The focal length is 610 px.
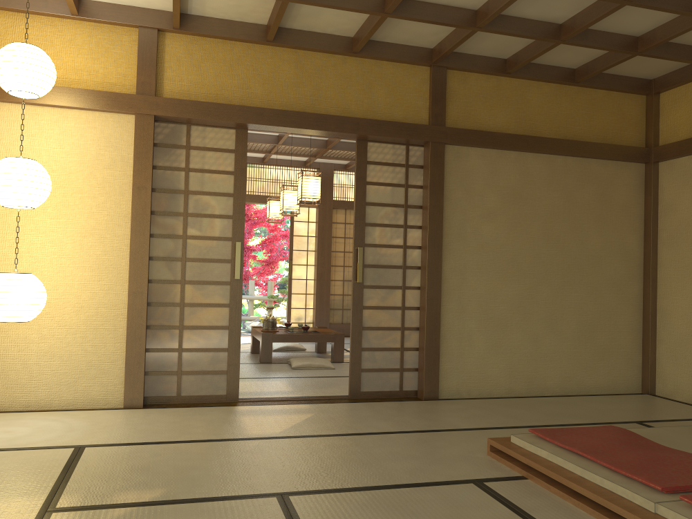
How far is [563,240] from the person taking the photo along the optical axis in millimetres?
5704

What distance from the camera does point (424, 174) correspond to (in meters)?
5.40

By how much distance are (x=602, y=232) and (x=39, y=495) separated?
507 centimetres

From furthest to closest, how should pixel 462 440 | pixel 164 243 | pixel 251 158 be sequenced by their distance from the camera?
pixel 251 158 → pixel 164 243 → pixel 462 440

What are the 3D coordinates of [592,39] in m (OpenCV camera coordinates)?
(1.94, -1.73, 4.80)

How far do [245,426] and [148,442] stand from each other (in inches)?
27.1

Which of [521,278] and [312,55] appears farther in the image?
[521,278]

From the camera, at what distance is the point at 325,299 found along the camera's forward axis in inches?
413

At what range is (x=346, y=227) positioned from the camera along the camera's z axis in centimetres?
1070

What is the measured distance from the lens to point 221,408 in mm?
4655

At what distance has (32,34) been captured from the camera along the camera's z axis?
4521 mm

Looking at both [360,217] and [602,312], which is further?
[602,312]

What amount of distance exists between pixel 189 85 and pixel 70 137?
0.97 m

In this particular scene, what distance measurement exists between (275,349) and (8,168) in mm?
5011

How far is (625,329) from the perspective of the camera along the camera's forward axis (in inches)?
231

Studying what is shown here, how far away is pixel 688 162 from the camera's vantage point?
18.2 ft

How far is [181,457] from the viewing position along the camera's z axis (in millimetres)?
3402

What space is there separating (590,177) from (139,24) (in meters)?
4.17

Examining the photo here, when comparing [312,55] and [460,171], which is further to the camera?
[460,171]

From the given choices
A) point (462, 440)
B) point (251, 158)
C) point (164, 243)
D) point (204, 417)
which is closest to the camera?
point (462, 440)

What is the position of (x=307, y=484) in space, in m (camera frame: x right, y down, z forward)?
(-0.19, 1.11, 3.01)

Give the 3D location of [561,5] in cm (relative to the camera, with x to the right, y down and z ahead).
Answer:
(155, -183, 441)

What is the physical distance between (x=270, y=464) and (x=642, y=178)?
464 centimetres
